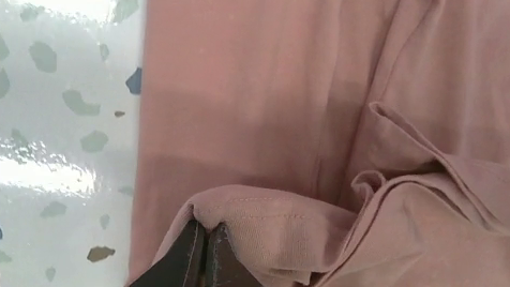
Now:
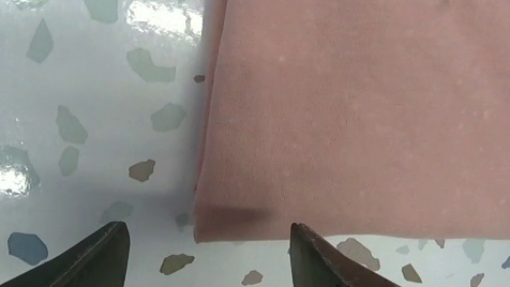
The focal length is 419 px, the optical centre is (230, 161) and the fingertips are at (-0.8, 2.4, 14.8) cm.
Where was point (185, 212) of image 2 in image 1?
[107, 213]
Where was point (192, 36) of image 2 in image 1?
[113, 82]
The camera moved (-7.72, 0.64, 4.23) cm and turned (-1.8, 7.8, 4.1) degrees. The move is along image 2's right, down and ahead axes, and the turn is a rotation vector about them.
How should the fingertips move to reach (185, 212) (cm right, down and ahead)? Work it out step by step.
Same point in image 1: (107, 213)
Lens distortion: small
Without the rotation = (107, 213) rotated by (1.8, -7.8, -4.1) degrees = (47, 213)
Parallax in x = 47 - 185 = -138 px
Pixels from centre = 47 - 230 = -183 px
Depth = (focal length × move right - pixels from centre × move ahead) / parallax = (419 × (-7.72) - (-183) × 4.23) / (-138) = (-3234.68 - (-774.09)) / (-138) = -2460.59 / (-138) = 17.8 cm
Right of the camera = (x - centre x) × depth / focal length = (185 - 230) × 17.8 / 419 = -1.9 cm
Down from the camera = (y - centre y) × depth / focal length = (212 - 161) × 17.8 / 419 = 2.2 cm
Offset = (right, down, depth) - fingertips = (-1.9, 2.2, 17.8) - (-0.8, 2.4, 14.8) = (-1.1, -0.2, 3.0) cm
Would closing now pinch that exact spot? no
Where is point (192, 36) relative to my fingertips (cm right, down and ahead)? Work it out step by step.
Same point in image 1: (113, 82)
Lens distortion: small
Without the rotation = (113, 82) rotated by (1.8, -7.8, -4.1) degrees = (41, 75)
Parallax in x = 41 - 192 = -151 px
Pixels from centre = 41 - 230 = -189 px
Depth = (focal length × move right - pixels from centre × move ahead) / parallax = (419 × (-7.72) - (-189) × 4.23) / (-151) = (-3234.68 - (-799.47)) / (-151) = -2435.21 / (-151) = 16.1 cm
Right of the camera = (x - centre x) × depth / focal length = (192 - 230) × 16.1 / 419 = -1.5 cm
Down from the camera = (y - centre y) × depth / focal length = (36 - 161) × 16.1 / 419 = -4.8 cm
Offset = (right, down, depth) - fingertips = (-1.5, -4.8, 16.1) - (-0.8, 2.4, 14.8) = (-0.7, -7.2, 1.3) cm
Would closing now pinch that exact spot? no
